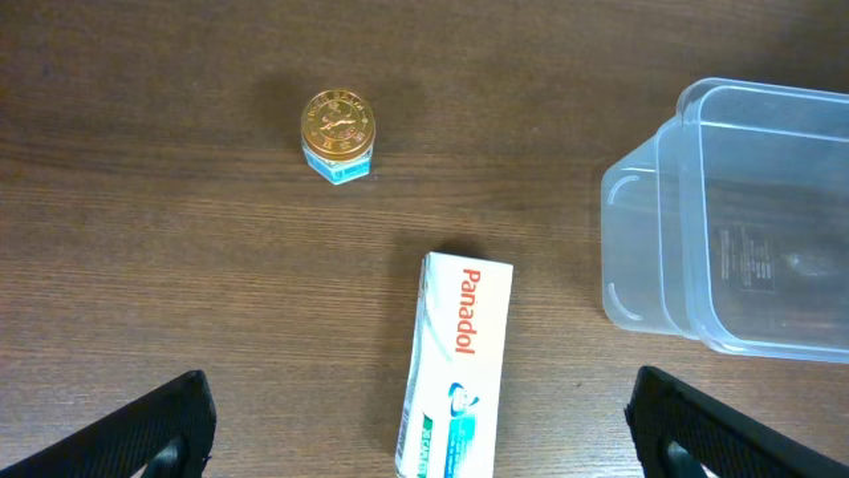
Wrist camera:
Input: which direction should the robot hand go, and how much, to face the white box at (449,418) straight on
(Unit: cm)
Output: Correction is 1.3cm right and 11.6cm down.
Input: which direction should the robot hand go, and how much, to face the gold lid straight on
(Unit: cm)
Output: Correction is 4.7cm left and 2.9cm up.
Input: How far does the hand need to go straight ahead to be even with the white box? (Unit: cm)
Output: Around 9.5cm to go.
Input: would 13cm of forward travel leave the gripper short of the gold lid
True or false?
Output: true
